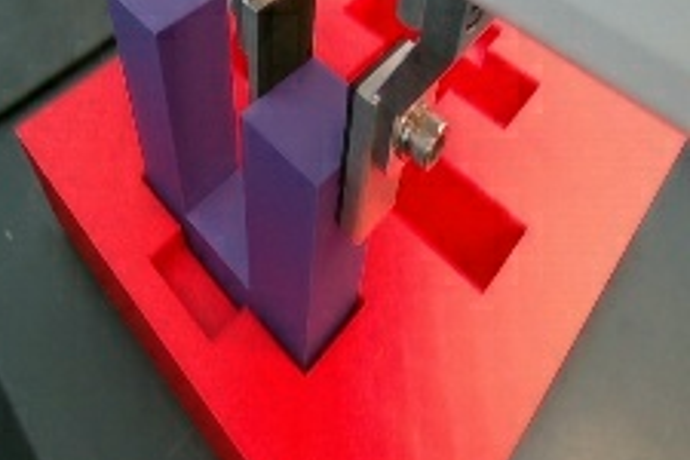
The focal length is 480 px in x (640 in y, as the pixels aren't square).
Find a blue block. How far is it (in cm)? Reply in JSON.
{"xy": [167, 13], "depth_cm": 15.7}
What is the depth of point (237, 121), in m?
0.230
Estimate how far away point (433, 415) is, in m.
0.164
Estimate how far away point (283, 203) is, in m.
0.137
